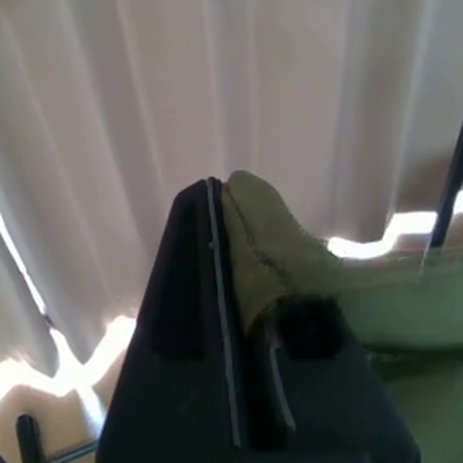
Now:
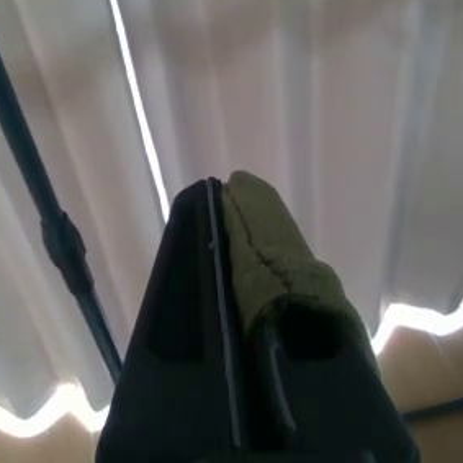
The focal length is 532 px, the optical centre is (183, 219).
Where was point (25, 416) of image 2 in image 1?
out of view
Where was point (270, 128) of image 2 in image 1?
[74, 69]
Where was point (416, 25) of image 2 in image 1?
out of view
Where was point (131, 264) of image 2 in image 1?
out of view
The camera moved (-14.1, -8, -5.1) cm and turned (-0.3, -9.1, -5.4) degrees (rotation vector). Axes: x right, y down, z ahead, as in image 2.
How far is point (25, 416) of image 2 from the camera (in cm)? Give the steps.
Match in image 1: out of view, so can't triangulate
Estimated depth ≈ 120.1 cm
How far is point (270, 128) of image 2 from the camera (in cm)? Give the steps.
Match in image 1: (74, 69)
Lens distortion: small
Corrected for the turn = (74, 69) rotated by (0.3, 9.1, 5.4) degrees = (174, 63)
Shift in x = 174 - 270 = -96 px
Pixels from centre = 174 - 183 = -9 px
Depth = (focal length × move right - pixels from centre × move ahead) / shift = (532 × (-14.1) - (-9) × (-5.1)) / (-96) = (-7501.2 - 45.9) / (-96) = -7547.1 / (-96) = 78.6 cm
